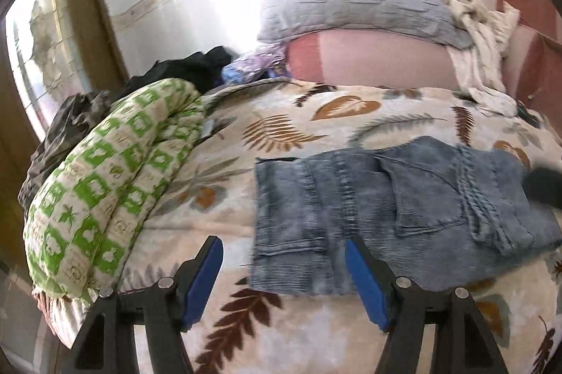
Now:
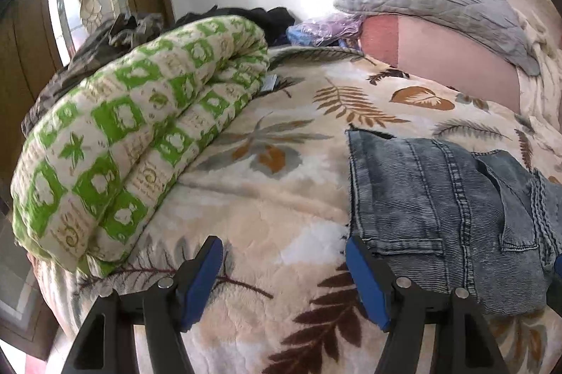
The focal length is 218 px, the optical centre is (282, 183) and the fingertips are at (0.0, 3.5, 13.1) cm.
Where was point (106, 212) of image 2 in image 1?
[96, 255]
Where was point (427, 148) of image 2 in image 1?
[320, 162]
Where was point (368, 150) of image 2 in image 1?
[270, 177]
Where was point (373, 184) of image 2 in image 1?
[271, 204]
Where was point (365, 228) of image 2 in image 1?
[258, 239]
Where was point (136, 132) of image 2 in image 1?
[106, 198]
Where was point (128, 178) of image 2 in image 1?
[106, 230]
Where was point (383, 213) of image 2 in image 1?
[276, 224]
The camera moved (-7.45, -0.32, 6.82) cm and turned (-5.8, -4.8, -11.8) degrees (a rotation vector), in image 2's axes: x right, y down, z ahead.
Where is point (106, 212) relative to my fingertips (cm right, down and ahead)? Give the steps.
In image 1: (96, 255)
Lens distortion: too large to triangulate
Depth: about 14.2 cm
Right of the camera: about -15.2 cm
Down from the camera: about 2.6 cm
Offset = (right, down, depth) - fingertips = (-15.2, 2.6, 14.2) - (0.0, 3.5, 13.1) = (-15.2, -0.9, 1.1) cm
Between the fingers? no
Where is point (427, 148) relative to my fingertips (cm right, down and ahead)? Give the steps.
In image 1: (320, 162)
Lens distortion: too large to triangulate
Depth: about 18.6 cm
Right of the camera: about 14.9 cm
Down from the camera: about -3.5 cm
Offset = (right, down, depth) - fingertips = (14.9, -3.5, 18.6) - (0.0, 3.5, 13.1) = (14.9, -7.0, 5.5) cm
Between the fingers? no
